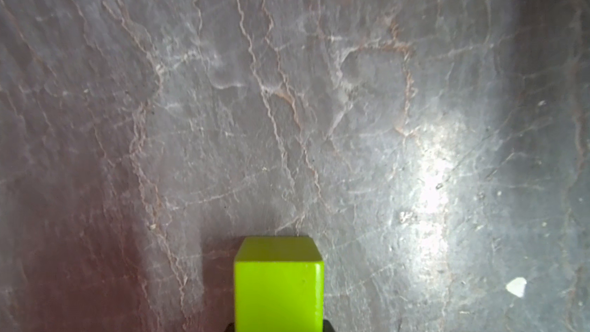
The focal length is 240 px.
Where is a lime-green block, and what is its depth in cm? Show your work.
Position in the image: (279, 266)
Opposite edges: (235, 324), (322, 324)
Apparent size = 322 - 235 = 87 px
Actual size ≈ 2.9 cm
Distance = focal length × actual size / apparent size = 240 × 2.9 / 87 = 8.0 cm
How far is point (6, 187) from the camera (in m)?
0.106
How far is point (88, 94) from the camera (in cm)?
9.9
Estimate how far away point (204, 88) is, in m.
0.097
